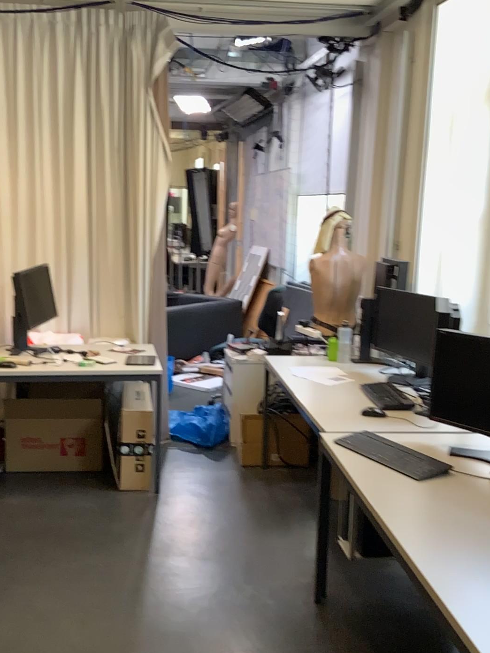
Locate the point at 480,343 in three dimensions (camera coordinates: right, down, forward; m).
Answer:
(0.87, 0.06, 2.81)

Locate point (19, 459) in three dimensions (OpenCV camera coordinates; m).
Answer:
(-1.36, 0.81, 4.48)

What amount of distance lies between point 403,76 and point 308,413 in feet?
7.55

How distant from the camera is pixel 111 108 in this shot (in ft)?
16.1

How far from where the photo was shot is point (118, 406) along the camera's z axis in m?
4.52

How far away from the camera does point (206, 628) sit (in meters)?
2.92

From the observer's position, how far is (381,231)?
4.75 meters

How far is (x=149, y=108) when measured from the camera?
15.9 ft

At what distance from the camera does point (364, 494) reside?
8.07 feet

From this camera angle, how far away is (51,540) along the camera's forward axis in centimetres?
364

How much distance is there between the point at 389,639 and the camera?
291 centimetres

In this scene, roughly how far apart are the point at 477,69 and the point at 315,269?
60.7 inches

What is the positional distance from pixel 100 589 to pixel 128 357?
1861 mm

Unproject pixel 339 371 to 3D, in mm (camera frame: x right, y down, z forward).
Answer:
(544, 261, 4332)

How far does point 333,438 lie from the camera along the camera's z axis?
2.98m

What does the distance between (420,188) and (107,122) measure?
2068mm

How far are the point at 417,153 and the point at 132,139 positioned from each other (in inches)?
71.4

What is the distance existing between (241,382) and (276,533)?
1.22 meters
